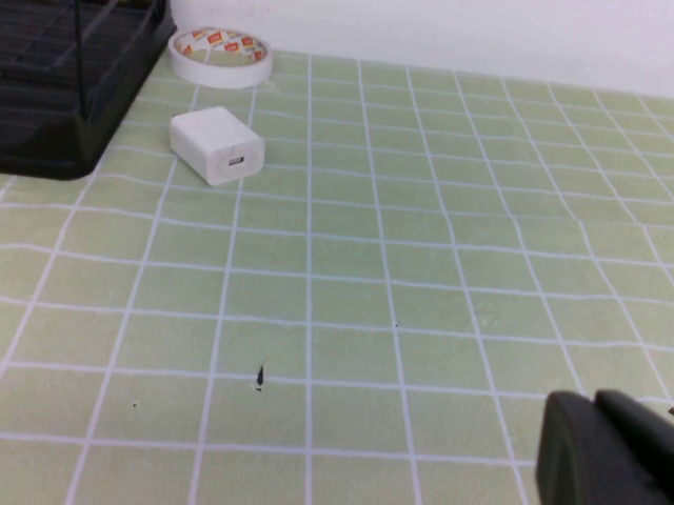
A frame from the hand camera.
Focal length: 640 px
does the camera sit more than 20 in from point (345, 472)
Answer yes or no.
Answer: No.
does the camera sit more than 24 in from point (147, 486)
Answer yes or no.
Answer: No.
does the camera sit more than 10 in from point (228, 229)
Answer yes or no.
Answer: Yes.
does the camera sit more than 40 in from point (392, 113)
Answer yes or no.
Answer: No.
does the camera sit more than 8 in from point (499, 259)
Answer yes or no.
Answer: Yes.
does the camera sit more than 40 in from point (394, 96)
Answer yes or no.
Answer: No.
